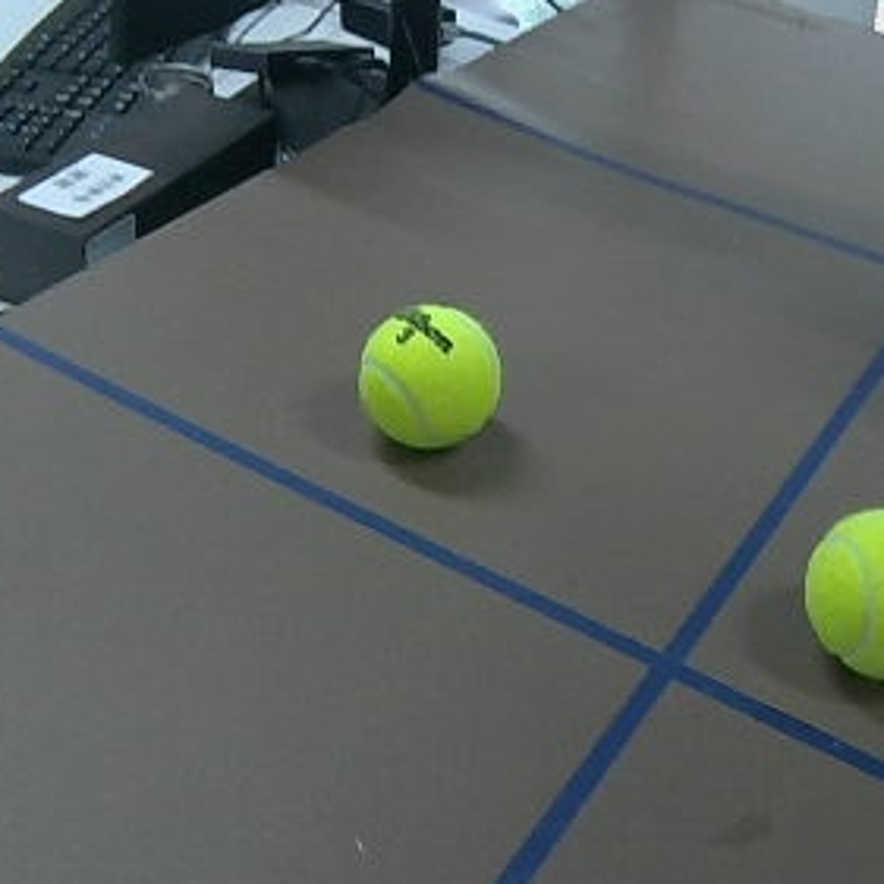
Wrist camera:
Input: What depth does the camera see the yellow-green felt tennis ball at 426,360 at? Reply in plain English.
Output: 73.8 centimetres, roughly.
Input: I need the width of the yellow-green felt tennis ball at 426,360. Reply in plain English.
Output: 7.3 centimetres, roughly.
